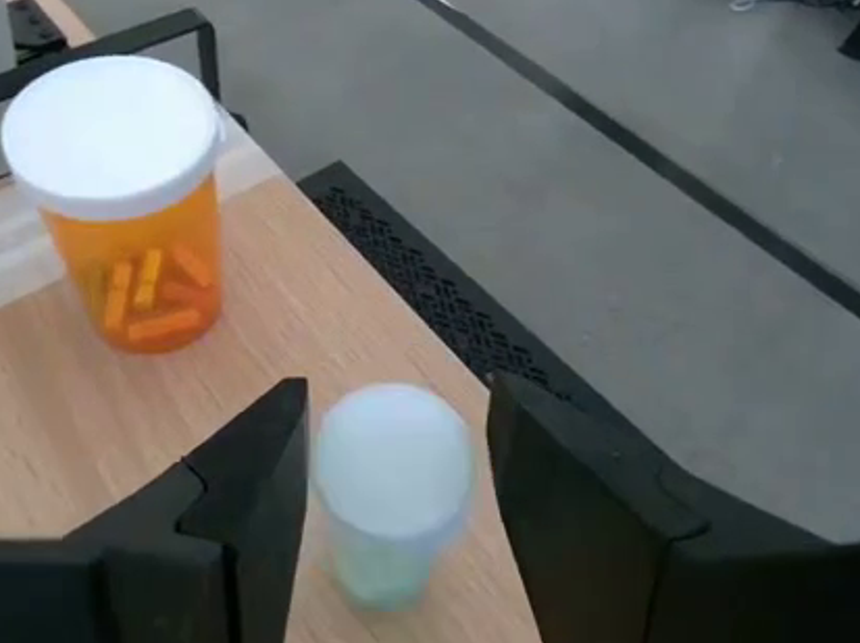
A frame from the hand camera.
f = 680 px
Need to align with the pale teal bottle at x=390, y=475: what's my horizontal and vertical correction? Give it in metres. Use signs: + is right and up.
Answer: (-0.003, 0.000)
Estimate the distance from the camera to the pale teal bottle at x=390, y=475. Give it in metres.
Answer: 0.091
